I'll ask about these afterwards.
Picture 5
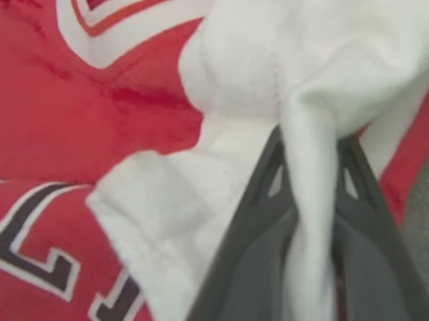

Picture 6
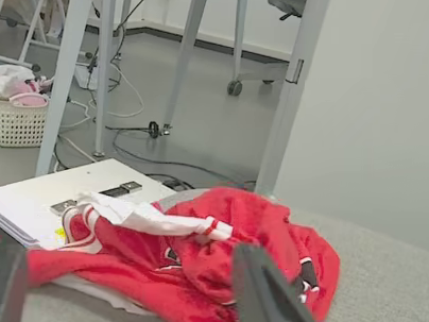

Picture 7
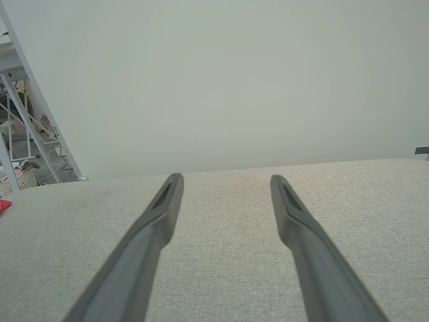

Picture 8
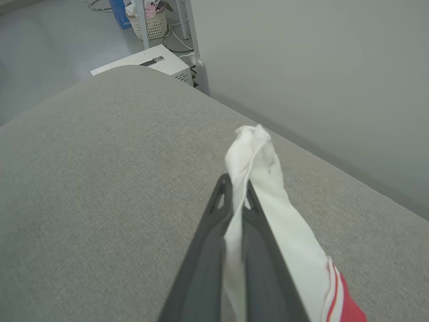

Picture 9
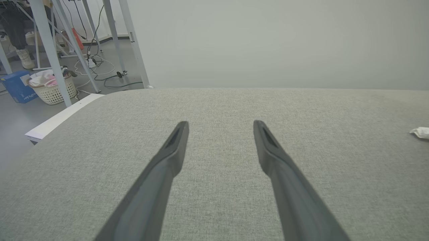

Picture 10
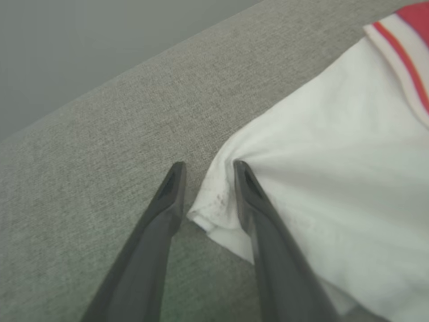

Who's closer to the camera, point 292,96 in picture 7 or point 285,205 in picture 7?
Point 285,205 in picture 7.
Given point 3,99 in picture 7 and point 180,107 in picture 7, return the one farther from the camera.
Point 3,99 in picture 7.
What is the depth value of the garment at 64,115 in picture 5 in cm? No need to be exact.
18 cm.
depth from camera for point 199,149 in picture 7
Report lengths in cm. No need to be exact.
70 cm.
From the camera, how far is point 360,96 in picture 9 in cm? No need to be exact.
35 cm.
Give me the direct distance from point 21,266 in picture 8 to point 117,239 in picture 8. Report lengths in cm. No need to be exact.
12 cm.
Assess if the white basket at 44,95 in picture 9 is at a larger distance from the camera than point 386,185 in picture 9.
Yes.
